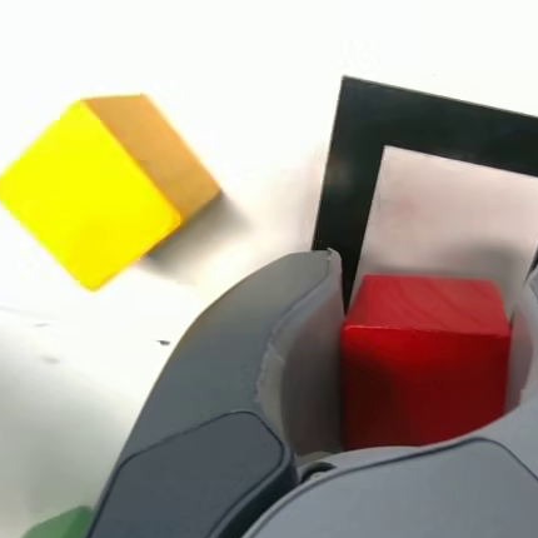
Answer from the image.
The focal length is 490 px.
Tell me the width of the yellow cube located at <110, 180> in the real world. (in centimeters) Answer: 5.3 cm
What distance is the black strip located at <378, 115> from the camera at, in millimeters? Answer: 157 mm
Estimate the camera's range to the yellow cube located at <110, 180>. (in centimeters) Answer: 13.0 cm
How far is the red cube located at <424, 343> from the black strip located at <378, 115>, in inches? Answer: 3.3 in
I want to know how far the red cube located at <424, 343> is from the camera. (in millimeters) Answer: 113 mm
